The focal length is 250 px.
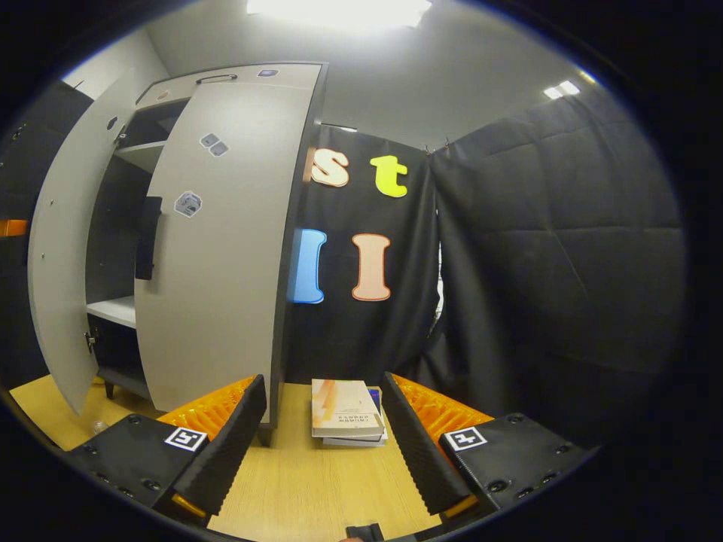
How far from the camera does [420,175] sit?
111.8 cm

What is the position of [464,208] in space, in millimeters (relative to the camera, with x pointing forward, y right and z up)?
(897, 432, 286)

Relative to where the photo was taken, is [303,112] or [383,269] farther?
[383,269]

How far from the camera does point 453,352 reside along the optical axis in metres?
0.847

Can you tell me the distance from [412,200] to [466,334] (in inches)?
27.96

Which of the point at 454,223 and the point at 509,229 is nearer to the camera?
the point at 509,229

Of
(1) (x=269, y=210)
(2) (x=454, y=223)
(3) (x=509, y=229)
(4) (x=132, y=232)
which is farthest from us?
(2) (x=454, y=223)

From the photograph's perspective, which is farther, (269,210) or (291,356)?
(291,356)

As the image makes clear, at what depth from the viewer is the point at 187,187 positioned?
290 millimetres

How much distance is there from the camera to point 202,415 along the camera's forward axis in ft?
0.249

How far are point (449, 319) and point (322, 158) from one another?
0.932 metres

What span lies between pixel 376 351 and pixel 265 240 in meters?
0.772

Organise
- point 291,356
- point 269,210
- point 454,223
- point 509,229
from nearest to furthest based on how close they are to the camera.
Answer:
point 269,210 < point 509,229 < point 291,356 < point 454,223

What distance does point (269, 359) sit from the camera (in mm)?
363

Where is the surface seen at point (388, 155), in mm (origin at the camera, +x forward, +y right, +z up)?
(1070, 156, 651)

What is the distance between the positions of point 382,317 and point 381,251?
12.08 inches

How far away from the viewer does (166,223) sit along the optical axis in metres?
0.281

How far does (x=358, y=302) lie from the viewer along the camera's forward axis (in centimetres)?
92.6

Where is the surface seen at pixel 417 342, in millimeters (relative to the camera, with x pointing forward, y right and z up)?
(980, 252, -347)

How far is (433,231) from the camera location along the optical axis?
1056 millimetres

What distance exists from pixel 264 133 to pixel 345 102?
112.5 cm

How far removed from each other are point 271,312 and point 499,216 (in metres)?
0.792

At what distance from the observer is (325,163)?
3.016 feet
